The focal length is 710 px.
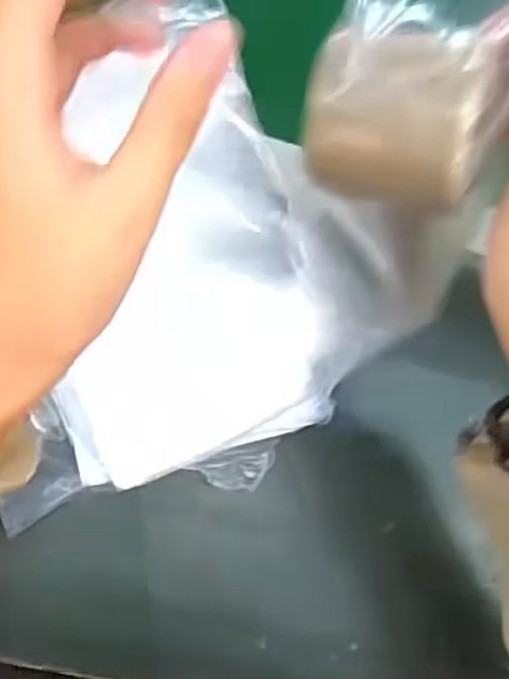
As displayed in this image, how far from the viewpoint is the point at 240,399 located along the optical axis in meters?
0.43

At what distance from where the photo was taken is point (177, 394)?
42.5 centimetres

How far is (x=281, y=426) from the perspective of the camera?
41.8 cm

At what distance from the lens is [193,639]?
1.293ft

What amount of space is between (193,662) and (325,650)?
0.277ft

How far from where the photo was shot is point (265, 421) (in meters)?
0.42

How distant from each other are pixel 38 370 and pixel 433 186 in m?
0.15

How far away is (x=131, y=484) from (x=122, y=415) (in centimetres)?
4.1

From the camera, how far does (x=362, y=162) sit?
0.852ft

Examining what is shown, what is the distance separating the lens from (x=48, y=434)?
39.5 centimetres

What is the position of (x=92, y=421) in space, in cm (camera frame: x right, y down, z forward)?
(-9.4, 4.8, 40.3)

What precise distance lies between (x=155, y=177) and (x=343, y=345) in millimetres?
229

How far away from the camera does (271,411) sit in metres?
0.43

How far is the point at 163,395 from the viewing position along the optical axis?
0.42 metres

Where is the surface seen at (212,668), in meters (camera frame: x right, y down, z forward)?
(-0.025, 0.195, 0.391)

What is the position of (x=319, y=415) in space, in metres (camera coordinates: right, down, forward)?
(0.038, 0.046, 0.416)
